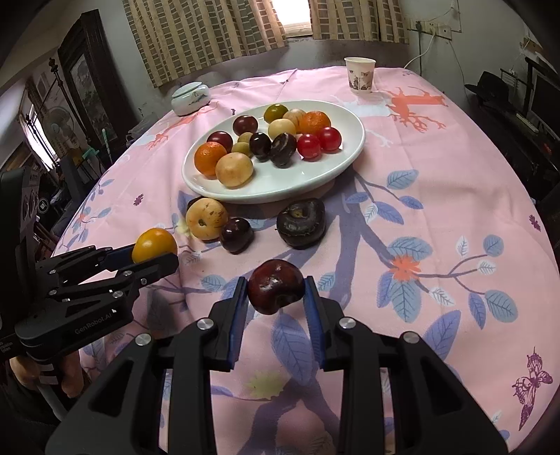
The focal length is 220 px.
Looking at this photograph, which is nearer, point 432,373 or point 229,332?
point 432,373

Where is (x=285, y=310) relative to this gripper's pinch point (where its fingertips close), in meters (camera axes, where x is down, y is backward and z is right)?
(0.027, -0.031, 0.005)

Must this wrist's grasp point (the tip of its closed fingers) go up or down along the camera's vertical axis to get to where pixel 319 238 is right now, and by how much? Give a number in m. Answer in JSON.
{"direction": "up", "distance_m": 0.027}

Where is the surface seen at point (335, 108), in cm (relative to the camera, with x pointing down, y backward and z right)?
(-18.9, -29.2, 9.1)

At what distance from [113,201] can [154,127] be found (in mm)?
358

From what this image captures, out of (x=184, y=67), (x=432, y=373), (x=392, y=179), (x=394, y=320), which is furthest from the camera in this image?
(x=184, y=67)

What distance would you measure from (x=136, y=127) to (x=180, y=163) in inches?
37.52

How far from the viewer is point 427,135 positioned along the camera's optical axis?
0.247 m

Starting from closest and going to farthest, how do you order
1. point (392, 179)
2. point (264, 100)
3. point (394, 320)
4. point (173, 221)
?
point (394, 320) < point (392, 179) < point (173, 221) < point (264, 100)

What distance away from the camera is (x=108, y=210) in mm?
332

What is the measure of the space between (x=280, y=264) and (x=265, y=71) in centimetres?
127.5

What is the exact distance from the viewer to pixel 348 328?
0.074 m

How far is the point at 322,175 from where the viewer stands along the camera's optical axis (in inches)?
7.60

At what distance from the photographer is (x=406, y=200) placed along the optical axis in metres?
0.194

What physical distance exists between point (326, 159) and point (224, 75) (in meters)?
1.222

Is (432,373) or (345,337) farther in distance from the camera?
(345,337)

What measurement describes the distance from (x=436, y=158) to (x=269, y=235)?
0.237 m

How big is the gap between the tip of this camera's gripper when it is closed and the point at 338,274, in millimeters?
62

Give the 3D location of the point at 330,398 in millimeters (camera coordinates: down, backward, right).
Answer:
(113, -107, 35)

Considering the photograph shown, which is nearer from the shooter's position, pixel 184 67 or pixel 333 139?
pixel 333 139

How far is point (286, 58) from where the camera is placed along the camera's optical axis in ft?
2.981

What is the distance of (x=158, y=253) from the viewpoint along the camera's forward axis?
15.6 cm

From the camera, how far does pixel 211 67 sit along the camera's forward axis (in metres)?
1.003

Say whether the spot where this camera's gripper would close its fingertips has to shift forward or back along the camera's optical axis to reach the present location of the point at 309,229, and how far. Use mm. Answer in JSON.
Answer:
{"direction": "forward", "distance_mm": 47}

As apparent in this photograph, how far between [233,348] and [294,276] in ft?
0.172

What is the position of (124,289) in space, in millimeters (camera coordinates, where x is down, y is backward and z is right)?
(38, -105, -95)

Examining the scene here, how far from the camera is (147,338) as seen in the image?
6.4 centimetres
